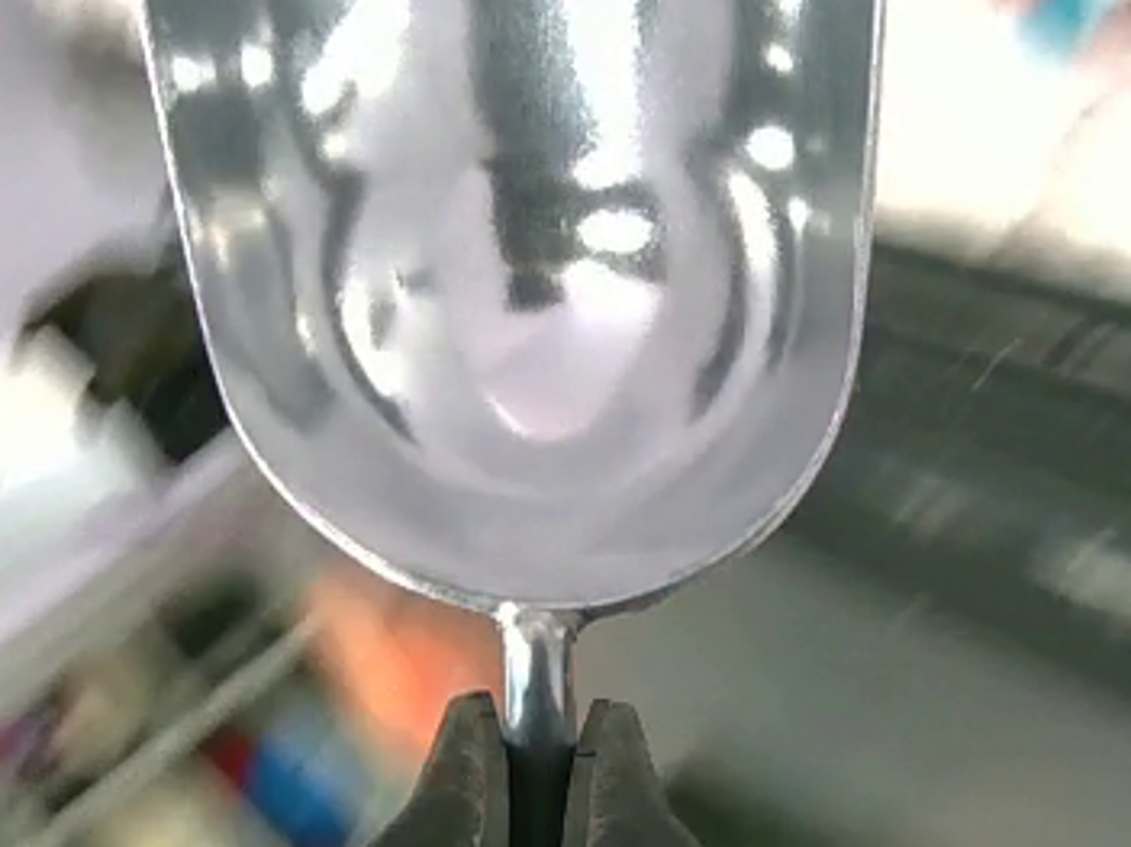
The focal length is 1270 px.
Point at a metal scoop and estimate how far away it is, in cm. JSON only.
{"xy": [513, 56], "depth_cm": 10.2}
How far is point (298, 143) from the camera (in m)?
0.107
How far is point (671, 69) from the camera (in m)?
0.104
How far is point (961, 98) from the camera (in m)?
0.302
